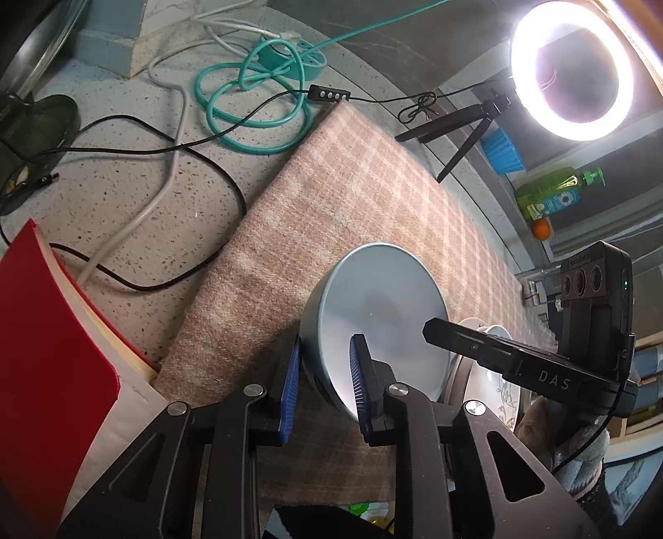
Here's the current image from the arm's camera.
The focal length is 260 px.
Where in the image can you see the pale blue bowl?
(385, 315)
